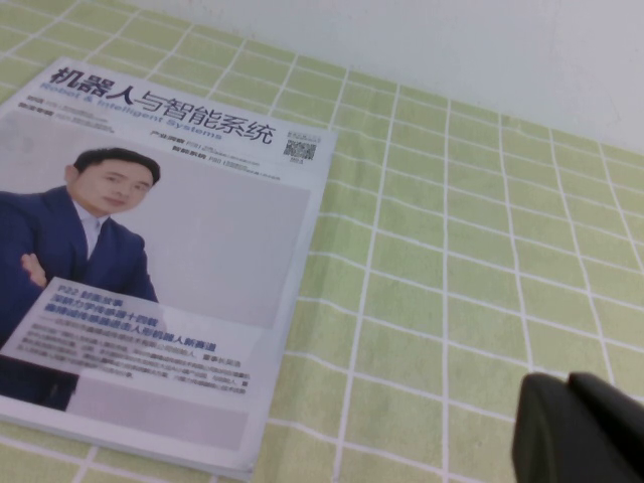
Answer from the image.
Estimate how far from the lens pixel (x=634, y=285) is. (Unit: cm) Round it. 41
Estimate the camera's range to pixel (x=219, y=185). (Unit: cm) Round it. 38
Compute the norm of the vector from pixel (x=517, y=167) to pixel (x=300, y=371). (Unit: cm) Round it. 30
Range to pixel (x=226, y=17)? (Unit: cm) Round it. 56
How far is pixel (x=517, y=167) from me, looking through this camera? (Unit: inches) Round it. 20
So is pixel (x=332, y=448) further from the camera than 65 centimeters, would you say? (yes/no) no
